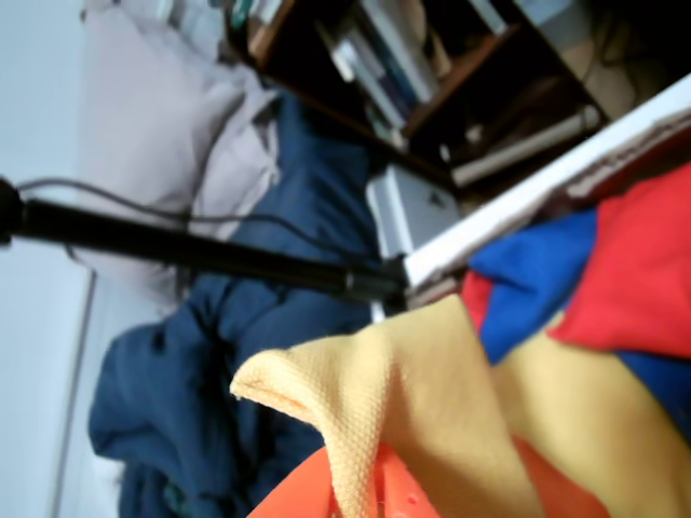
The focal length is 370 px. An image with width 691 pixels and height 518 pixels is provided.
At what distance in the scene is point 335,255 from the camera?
0.563 metres

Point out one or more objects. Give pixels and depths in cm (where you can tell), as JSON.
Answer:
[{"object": "bag", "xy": [432, 399]}, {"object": "shelf", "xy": [462, 78], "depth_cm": 51.6}]

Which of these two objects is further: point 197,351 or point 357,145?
point 357,145

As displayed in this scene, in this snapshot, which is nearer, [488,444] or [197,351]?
[488,444]

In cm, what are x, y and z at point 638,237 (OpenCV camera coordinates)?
(9.7, -0.9, 12.3)

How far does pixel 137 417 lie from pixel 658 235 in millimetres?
654

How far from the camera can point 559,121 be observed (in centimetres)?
58.6

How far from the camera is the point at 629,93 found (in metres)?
0.565

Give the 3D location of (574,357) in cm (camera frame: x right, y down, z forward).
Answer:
(8.3, 3.3, 13.4)

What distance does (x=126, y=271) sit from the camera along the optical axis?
0.837 m

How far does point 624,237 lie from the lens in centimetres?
12.7

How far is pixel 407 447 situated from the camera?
0.110 meters

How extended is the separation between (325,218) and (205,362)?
0.907ft

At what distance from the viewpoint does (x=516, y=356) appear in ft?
0.479

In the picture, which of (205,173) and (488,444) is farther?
(205,173)

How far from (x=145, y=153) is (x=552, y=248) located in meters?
0.863

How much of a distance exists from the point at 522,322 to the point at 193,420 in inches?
17.35

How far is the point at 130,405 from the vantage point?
0.545 m
